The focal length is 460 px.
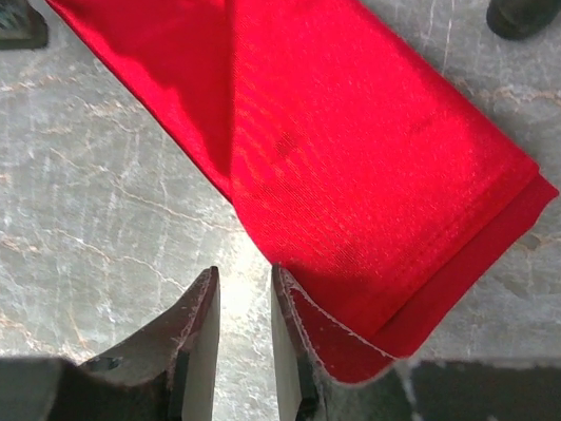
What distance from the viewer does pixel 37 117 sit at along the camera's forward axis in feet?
0.769

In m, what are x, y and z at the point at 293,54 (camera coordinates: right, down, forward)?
(0.004, -0.054, 0.160)

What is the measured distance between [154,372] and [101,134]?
181mm

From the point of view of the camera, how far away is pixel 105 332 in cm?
22.5

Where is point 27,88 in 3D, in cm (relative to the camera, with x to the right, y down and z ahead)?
(-13.5, -6.5, 23.6)

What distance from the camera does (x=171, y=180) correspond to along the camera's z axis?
8.16 inches

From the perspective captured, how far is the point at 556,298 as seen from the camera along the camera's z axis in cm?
15.8

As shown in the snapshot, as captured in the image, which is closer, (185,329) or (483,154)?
(185,329)

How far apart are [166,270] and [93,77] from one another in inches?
4.00

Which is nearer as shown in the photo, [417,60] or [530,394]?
[530,394]

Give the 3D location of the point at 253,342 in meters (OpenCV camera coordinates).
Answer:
(-0.012, 0.058, 0.197)

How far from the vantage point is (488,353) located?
165 mm

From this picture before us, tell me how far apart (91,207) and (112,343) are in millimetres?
70

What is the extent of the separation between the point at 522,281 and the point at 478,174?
0.157ft

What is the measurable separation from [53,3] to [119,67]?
44 mm

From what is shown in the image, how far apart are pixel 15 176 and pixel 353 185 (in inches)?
7.61

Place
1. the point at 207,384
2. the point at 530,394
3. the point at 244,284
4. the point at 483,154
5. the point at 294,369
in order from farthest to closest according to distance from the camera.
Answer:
the point at 244,284 → the point at 483,154 → the point at 207,384 → the point at 294,369 → the point at 530,394

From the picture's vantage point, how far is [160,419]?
5.2 cm

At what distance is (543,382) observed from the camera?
0.034 meters

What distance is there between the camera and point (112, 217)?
220 mm

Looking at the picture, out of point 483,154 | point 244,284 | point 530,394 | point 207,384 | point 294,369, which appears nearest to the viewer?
point 530,394

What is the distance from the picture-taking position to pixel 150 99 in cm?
17.8

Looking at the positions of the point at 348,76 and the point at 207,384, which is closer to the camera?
the point at 207,384
